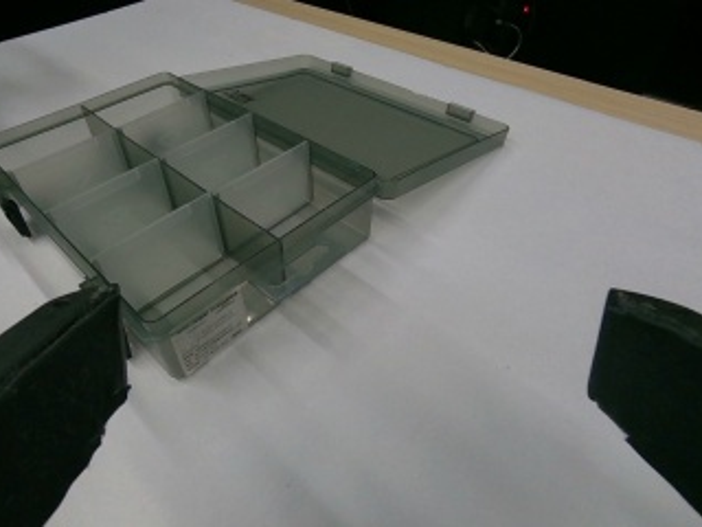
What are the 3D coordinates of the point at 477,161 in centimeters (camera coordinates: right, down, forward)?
(8.0, -6.6, 31.5)

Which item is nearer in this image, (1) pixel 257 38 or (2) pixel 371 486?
(2) pixel 371 486

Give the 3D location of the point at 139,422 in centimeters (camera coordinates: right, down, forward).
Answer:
(-8.4, 6.3, 18.2)

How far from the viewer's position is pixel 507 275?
0.794ft

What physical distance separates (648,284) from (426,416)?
0.435ft

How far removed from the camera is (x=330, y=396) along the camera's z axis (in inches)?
7.58

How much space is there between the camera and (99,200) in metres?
0.224

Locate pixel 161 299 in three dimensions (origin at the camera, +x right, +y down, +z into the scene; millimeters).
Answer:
(-92, 18, 224)

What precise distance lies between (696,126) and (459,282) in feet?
0.855

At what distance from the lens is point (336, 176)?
0.253 meters

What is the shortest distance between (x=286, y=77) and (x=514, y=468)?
338 millimetres

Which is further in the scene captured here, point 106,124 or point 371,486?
point 106,124

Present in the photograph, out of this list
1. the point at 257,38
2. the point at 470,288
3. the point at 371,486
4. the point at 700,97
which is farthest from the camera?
the point at 700,97

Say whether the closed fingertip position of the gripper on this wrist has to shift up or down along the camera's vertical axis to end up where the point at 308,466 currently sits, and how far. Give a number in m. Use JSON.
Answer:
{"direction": "down", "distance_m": 0.065}

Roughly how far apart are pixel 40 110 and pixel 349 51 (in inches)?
10.78

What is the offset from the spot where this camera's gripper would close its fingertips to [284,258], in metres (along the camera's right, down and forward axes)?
(-0.027, -0.011, 0.087)

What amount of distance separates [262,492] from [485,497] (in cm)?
7.7

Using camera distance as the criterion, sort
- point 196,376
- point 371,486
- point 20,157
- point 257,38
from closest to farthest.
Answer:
point 371,486 < point 196,376 < point 20,157 < point 257,38

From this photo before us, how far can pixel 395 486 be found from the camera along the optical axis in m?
0.168

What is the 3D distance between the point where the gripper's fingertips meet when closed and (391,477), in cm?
9.0

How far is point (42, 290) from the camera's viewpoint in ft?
0.751

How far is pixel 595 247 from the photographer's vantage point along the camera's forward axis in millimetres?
257

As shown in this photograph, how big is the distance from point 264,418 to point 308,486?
0.032 metres

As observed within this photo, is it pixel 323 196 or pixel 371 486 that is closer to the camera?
pixel 371 486

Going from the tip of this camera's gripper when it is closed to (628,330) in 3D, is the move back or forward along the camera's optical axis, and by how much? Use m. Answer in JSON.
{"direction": "back", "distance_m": 0.030}

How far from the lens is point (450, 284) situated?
23.8cm

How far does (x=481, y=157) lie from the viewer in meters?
0.318
